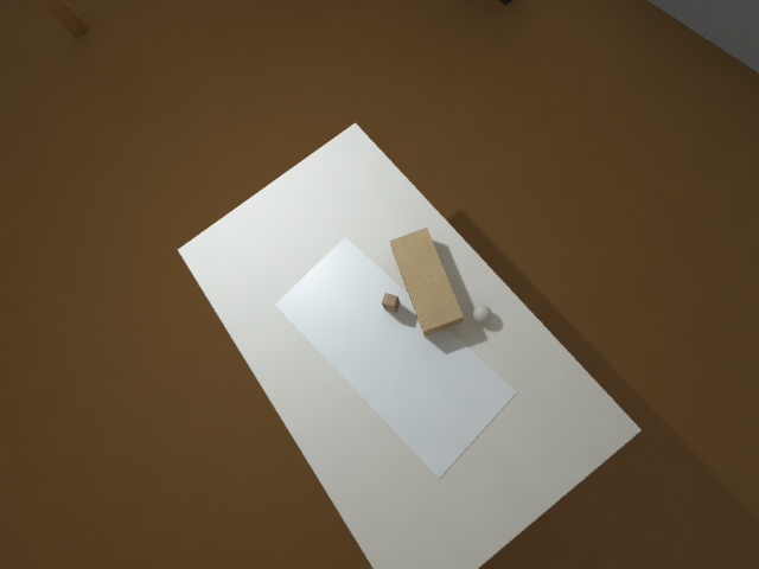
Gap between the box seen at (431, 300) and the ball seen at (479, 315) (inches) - 1.1 in
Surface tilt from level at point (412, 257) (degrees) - 0 degrees
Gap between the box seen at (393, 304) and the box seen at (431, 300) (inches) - 1.1 in
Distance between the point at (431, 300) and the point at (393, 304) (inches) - 3.5 in
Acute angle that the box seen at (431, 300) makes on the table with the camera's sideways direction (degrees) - 71 degrees
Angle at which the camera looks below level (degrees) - 71 degrees
